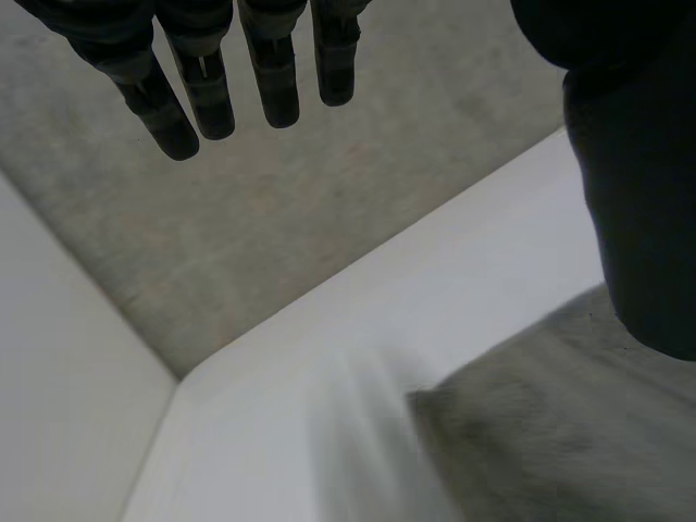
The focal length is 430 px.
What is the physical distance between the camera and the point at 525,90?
0.642 m

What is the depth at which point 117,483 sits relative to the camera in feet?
1.340

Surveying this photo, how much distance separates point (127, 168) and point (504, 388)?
54.9cm

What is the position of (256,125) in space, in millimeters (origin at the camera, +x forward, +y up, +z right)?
(589, 192, -129)

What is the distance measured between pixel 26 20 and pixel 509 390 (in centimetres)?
67.2

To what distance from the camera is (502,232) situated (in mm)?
437

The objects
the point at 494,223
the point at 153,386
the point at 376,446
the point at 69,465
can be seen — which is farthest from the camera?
the point at 153,386

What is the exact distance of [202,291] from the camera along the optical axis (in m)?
0.627

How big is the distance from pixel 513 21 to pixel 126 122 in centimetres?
56.4

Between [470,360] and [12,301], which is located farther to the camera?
[12,301]

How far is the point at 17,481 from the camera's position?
0.327m

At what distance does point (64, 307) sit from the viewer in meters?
0.500

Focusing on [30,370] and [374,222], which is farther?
[374,222]

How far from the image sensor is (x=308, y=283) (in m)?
0.649

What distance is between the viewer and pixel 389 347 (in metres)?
0.365

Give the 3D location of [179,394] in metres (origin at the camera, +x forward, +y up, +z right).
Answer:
(0.583, -0.178, -0.232)

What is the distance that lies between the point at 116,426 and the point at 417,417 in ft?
1.172

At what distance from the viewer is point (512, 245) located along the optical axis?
0.400 m

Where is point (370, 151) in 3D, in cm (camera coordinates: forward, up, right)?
(62.3, 16.5, 3.1)

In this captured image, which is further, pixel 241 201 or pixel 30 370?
pixel 241 201

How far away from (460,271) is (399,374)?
140mm

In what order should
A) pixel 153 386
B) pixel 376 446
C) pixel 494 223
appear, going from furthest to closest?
1. pixel 153 386
2. pixel 494 223
3. pixel 376 446

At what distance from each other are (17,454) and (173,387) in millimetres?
268
